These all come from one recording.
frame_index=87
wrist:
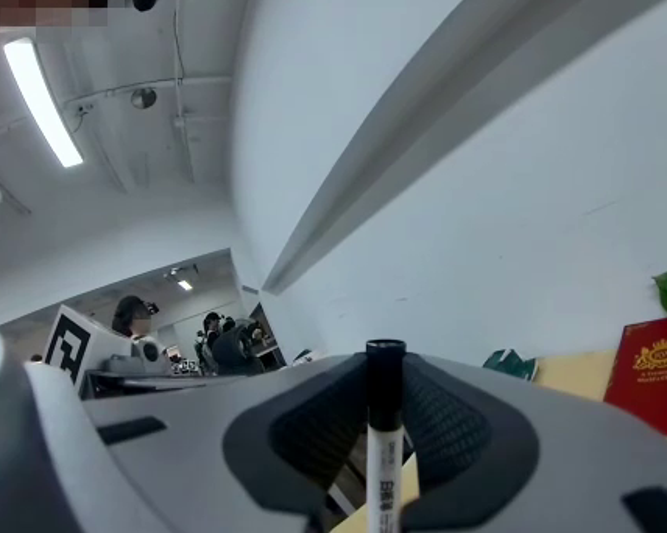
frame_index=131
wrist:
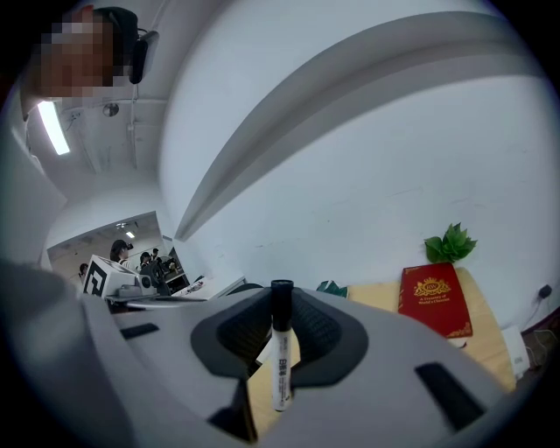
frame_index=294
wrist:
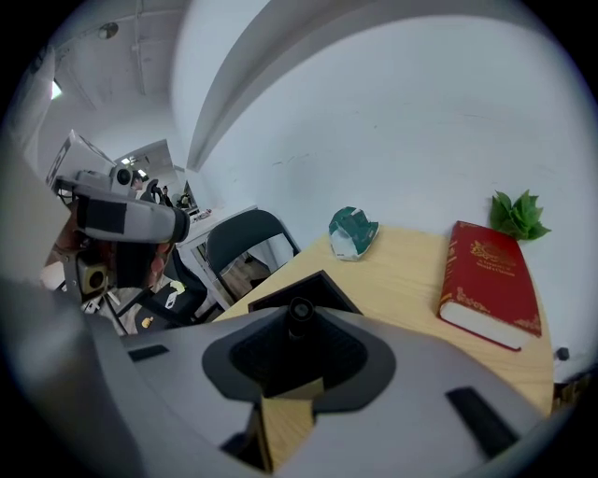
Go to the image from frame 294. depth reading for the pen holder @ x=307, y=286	0.145 m
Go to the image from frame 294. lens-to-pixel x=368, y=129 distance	0.313 m
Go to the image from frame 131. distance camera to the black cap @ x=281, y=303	0.104 m
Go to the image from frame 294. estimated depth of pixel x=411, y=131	0.243 m
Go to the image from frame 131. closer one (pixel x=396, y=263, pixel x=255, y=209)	pixel x=396, y=263
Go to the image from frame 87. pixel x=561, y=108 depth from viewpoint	0.252 m
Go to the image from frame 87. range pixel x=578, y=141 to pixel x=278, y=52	1.203 m
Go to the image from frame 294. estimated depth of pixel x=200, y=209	2.321 m
